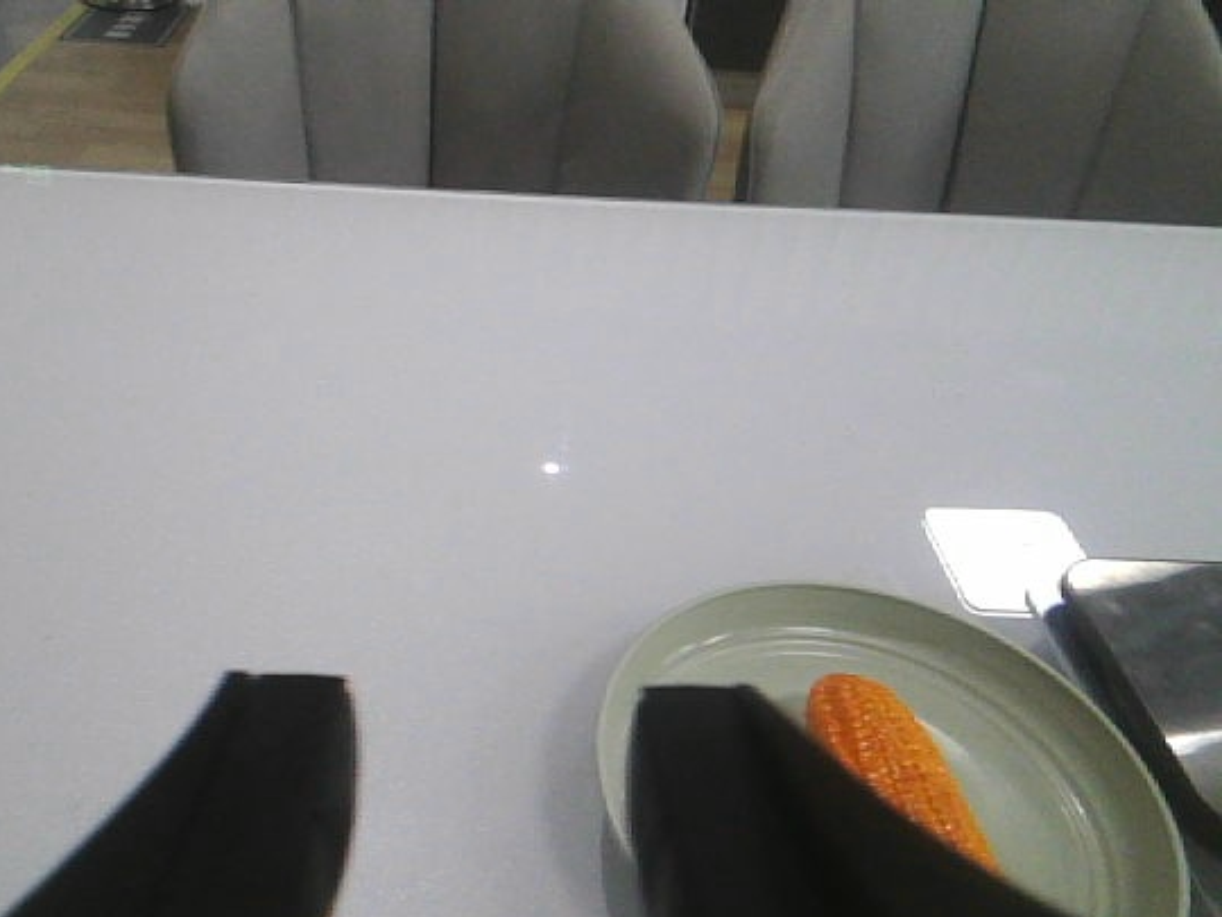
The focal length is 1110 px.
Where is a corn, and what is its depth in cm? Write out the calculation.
Pixel: (856, 714)
Edges: (819, 679), (992, 852)
Span in the image = √((992 - 819)² + (852 - 679)²) = 245 px
True span ≈ 8.3 cm
Distance from the camera = focal length × true span / span in the image = 1110 × 8.3 / 245 = 37.6 cm
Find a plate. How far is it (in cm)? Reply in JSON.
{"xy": [1069, 804], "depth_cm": 40.7}
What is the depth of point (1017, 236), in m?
0.84
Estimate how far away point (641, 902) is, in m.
0.37
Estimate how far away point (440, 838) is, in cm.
38.7
